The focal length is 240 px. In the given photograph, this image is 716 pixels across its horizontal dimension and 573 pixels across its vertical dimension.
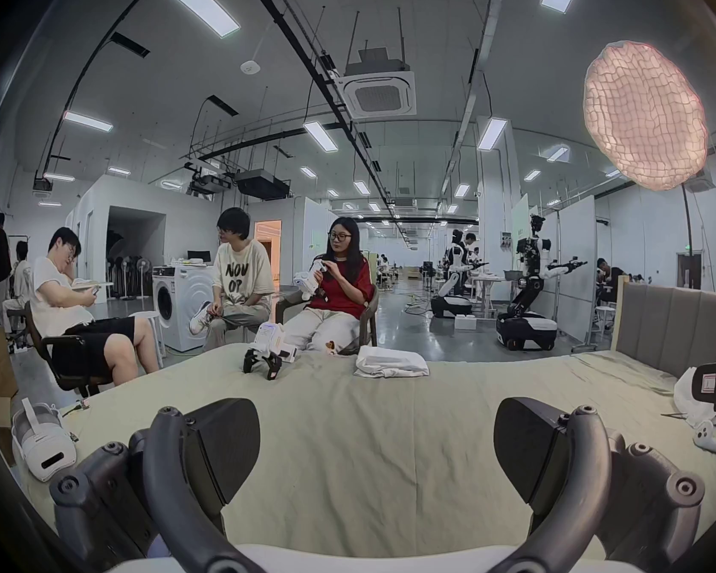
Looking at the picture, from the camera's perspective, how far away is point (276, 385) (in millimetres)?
697

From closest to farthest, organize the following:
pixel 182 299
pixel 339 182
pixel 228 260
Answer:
pixel 228 260
pixel 182 299
pixel 339 182

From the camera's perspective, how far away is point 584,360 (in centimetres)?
70.6

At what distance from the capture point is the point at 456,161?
5.829 m

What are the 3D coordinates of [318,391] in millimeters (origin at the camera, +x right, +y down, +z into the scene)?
(-121, 315, 680)

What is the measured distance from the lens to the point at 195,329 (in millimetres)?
1272

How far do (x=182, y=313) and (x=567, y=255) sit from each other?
4.491 meters

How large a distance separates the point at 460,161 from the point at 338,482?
24.182ft

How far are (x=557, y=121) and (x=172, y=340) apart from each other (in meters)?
8.288

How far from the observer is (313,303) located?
4.604 ft

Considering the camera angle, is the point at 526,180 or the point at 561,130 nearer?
the point at 561,130

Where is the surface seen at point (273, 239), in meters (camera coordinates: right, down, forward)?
(-2.598, -1.446, 7.103)

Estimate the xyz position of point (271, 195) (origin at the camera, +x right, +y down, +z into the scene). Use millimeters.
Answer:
(-2642, -2745, 6739)

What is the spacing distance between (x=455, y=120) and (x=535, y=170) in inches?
113.10

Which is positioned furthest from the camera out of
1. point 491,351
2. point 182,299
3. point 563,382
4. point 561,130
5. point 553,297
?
point 561,130

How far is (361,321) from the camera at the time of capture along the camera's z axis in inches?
48.19

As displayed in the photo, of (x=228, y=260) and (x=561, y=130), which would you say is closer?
(x=228, y=260)

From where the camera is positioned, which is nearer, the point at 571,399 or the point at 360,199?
the point at 571,399

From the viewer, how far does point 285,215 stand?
22.572ft

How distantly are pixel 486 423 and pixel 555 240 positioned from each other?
349.0 cm

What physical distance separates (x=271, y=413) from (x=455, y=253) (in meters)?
3.815

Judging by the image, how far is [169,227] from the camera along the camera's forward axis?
5.225 meters

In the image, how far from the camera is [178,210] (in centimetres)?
546.9
